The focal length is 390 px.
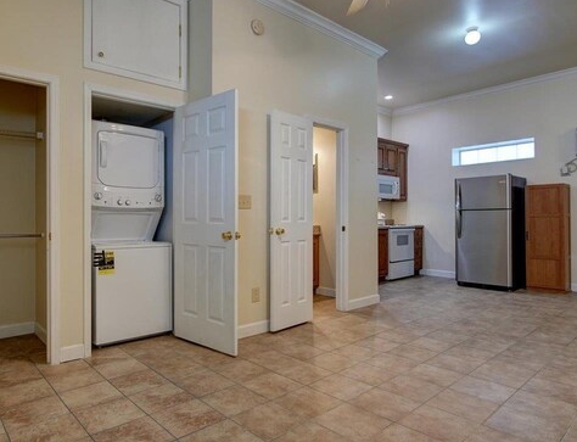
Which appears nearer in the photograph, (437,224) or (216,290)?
(216,290)

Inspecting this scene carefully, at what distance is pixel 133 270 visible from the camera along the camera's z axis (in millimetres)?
3163

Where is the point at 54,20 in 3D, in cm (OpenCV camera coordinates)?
(-170, -145, 269)

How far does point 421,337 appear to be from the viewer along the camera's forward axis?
3.54 meters

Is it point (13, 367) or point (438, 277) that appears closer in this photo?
point (13, 367)

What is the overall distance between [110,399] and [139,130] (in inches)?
88.0

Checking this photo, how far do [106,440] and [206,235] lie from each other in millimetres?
1649

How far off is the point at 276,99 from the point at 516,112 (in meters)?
4.57

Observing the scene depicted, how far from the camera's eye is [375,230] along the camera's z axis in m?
4.92

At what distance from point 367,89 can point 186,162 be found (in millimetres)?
2651

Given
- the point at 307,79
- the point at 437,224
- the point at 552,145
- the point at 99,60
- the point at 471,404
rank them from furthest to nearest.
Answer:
the point at 437,224
the point at 552,145
the point at 307,79
the point at 99,60
the point at 471,404

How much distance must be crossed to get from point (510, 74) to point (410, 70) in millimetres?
1567

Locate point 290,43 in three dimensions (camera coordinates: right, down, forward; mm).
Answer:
(4, -1766, 3912)

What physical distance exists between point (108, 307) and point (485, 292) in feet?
16.5

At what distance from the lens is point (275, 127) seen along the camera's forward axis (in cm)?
359

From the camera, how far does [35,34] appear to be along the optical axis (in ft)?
8.55

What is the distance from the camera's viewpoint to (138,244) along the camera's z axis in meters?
3.35

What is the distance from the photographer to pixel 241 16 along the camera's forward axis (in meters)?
3.45

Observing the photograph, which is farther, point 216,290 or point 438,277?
point 438,277

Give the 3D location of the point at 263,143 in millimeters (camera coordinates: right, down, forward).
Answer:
(-242, -718, 3596)

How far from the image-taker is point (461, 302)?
5.06 m

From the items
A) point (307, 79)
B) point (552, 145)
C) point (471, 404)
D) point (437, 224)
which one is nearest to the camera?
point (471, 404)

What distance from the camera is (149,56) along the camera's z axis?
321 cm
